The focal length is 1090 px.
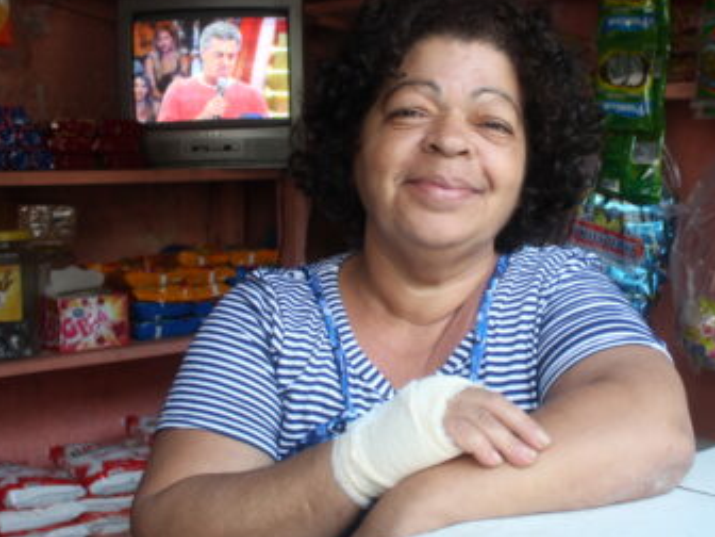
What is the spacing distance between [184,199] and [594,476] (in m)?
2.36

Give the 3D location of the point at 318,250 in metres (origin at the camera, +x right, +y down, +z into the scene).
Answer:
(-0.11, -0.05, 3.03)

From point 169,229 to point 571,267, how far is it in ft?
6.45

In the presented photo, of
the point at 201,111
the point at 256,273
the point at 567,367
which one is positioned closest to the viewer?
the point at 567,367

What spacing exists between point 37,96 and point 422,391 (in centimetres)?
217

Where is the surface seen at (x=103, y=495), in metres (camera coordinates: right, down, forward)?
(-0.59, 0.53, 2.62)

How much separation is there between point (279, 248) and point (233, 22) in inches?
24.2

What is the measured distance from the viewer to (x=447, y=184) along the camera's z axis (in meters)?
1.22

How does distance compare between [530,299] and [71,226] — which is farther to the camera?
[71,226]

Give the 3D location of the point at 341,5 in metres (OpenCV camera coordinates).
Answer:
(-0.04, -0.69, 2.85)

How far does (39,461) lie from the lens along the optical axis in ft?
9.53

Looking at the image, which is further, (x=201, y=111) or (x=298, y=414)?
(x=201, y=111)

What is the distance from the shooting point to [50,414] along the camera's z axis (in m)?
2.92

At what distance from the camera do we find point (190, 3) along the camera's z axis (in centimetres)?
263

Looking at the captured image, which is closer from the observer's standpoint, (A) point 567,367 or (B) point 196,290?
(A) point 567,367

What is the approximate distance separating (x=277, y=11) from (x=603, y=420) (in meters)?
1.88

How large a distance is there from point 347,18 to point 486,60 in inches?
68.7

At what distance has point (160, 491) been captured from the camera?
1101mm

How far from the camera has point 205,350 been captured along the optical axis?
1252 millimetres

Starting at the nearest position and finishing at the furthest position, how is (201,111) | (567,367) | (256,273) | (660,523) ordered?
(660,523)
(567,367)
(256,273)
(201,111)

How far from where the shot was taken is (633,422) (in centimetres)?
97

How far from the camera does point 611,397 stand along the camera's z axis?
3.29 feet

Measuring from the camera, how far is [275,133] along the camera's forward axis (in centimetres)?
265
